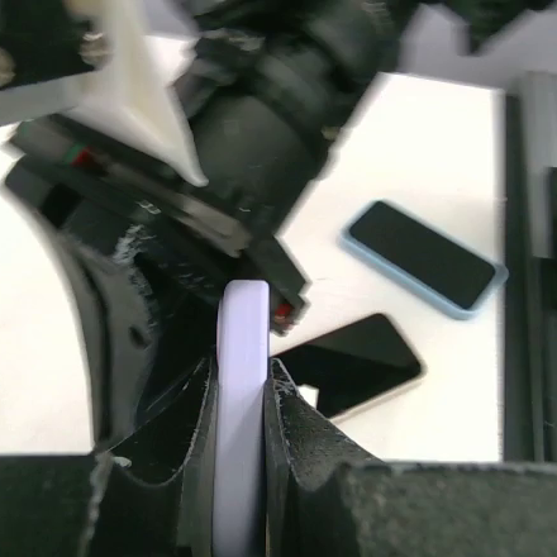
please estimate depth for the phone located at (442, 271)
Use inches. Format: JSON
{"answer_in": 18.7}

Need to know how long the phone located at (442, 271) is before moving on. Use inches. Format: JSON
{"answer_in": 5.7}

